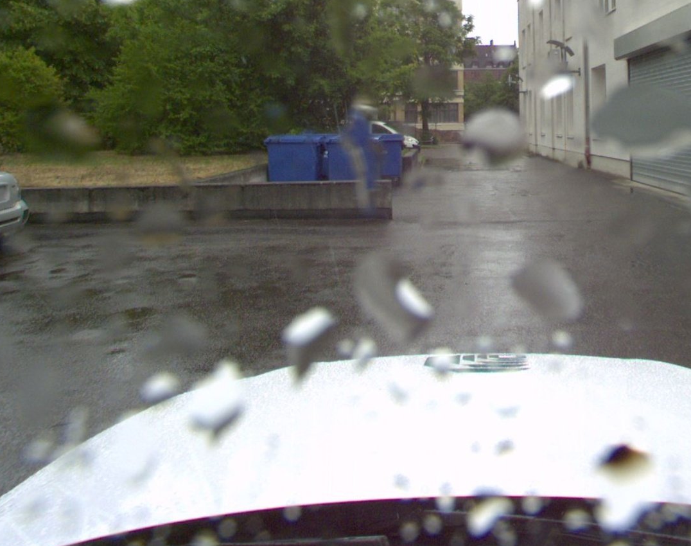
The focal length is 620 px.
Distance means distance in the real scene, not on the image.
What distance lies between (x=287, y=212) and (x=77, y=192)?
304 cm

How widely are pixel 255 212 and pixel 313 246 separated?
1.76 metres

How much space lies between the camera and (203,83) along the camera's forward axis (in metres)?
17.7

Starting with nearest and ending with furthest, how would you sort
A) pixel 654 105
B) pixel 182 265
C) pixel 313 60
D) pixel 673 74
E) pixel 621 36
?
1. pixel 182 265
2. pixel 673 74
3. pixel 654 105
4. pixel 621 36
5. pixel 313 60

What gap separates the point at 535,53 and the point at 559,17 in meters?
5.13

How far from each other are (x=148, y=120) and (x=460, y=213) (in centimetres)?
1121

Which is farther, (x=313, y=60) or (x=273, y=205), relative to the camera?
(x=313, y=60)

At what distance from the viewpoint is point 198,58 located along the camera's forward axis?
17276 mm

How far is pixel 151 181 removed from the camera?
11.4 m

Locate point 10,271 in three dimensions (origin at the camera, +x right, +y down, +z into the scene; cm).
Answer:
(-370, -12, 813)

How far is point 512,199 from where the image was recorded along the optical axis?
41.2 ft

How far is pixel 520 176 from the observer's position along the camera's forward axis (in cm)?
1768

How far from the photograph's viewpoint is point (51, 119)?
65.4 ft

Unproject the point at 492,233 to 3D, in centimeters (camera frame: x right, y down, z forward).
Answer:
(198, -48, 834)

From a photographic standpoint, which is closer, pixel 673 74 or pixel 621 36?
pixel 673 74

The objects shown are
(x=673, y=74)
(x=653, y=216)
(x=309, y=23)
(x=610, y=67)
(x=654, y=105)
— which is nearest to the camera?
(x=653, y=216)

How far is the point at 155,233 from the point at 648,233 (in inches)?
263

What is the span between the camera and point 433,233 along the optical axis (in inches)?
335

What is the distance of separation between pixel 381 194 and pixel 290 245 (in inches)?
58.3

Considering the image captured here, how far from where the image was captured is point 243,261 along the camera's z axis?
32.3ft

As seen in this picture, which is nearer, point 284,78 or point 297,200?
point 297,200

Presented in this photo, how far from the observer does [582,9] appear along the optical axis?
61.0ft

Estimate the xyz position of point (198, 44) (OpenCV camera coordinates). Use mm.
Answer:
(-4101, -6262, 17546)
